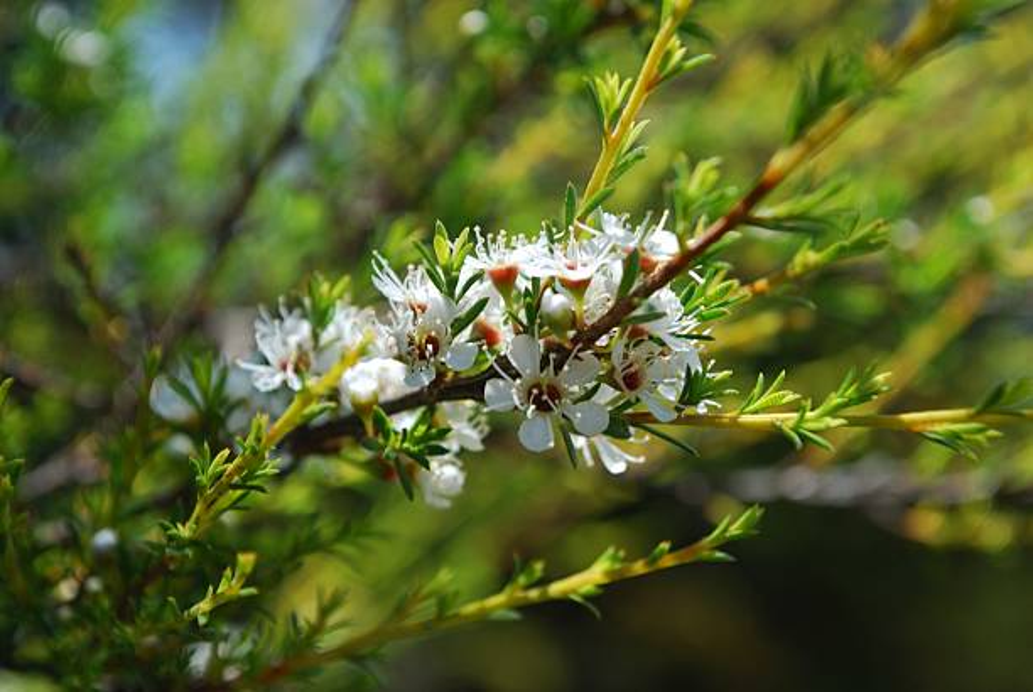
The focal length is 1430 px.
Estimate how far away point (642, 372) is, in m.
0.124
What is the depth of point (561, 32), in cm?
17.8
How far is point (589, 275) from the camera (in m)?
0.121
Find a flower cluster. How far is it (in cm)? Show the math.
Position in the image: (498, 348)
Opposite edges: (252, 375), (697, 324)
Apparent size = √((697 − 252)² + (375 − 324)²) = 448 px
Real size ≈ 3.9 cm
Distance = focal length × real size / apparent size = 1430 × 3.9 / 448 = 12.4 cm
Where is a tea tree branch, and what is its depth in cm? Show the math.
Position in the image: (532, 594)
Opposite edges: (259, 675), (755, 527)
Apparent size = √((755 − 259)² + (675 − 527)²) = 518 px
Real size ≈ 5.0 cm
Distance = focal length × real size / apparent size = 1430 × 5.0 / 518 = 13.8 cm
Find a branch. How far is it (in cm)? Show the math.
Position in the image: (844, 419)
Opposite edges: (628, 422), (1030, 419)
Apparent size = √((1030 − 628)² + (422 − 419)²) = 402 px
Real size ≈ 3.5 cm
Distance = focal length × real size / apparent size = 1430 × 3.5 / 402 = 12.5 cm
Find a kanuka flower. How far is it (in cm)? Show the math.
Position in the image: (422, 324)
Opposite edges: (382, 259), (456, 370)
Apparent size = √((456 − 382)² + (370 − 259)²) = 133 px
Real size ≈ 1.2 cm
Distance = focal length × real size / apparent size = 1430 × 1.2 / 133 = 12.9 cm
